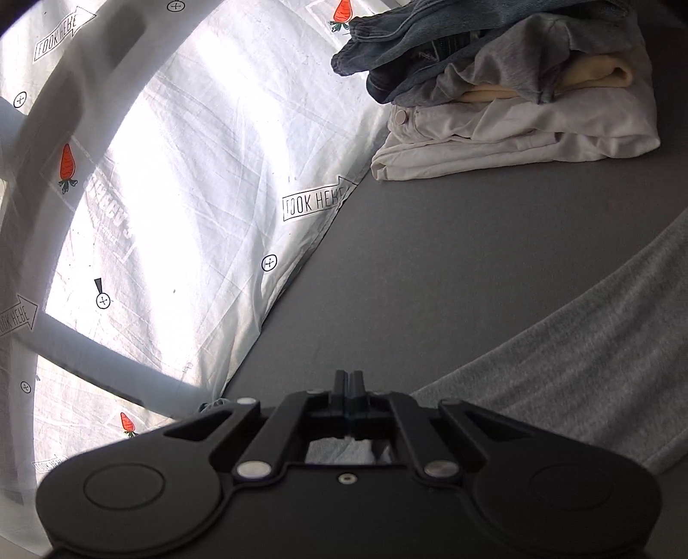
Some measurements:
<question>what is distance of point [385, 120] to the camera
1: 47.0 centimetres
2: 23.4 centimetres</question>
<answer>1</answer>
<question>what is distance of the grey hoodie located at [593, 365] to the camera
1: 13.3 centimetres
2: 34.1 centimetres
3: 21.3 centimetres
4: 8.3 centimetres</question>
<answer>1</answer>
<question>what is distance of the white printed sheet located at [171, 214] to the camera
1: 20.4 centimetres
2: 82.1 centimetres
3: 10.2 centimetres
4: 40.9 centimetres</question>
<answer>4</answer>
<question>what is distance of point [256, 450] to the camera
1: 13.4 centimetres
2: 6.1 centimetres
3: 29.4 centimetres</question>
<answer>2</answer>
